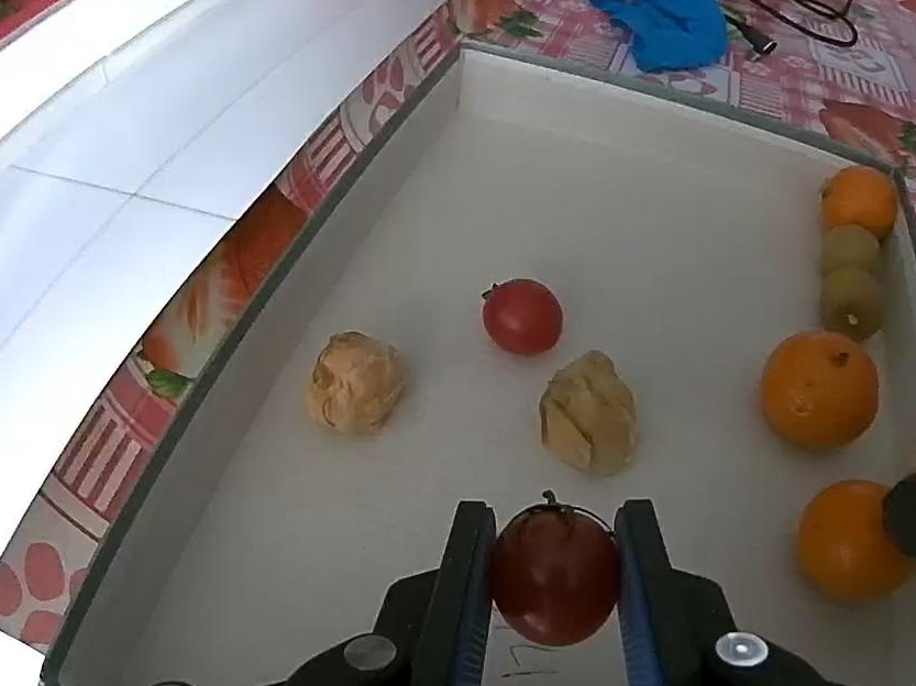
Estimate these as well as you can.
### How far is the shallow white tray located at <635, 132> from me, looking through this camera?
About 0.291 metres.

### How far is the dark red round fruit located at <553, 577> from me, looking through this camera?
About 0.104 metres.

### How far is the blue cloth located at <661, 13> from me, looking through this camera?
About 0.397 metres.

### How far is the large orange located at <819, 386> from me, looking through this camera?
About 0.187 metres.

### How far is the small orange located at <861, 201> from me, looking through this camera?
About 0.255 metres.

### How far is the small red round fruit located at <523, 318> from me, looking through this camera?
About 0.201 metres.

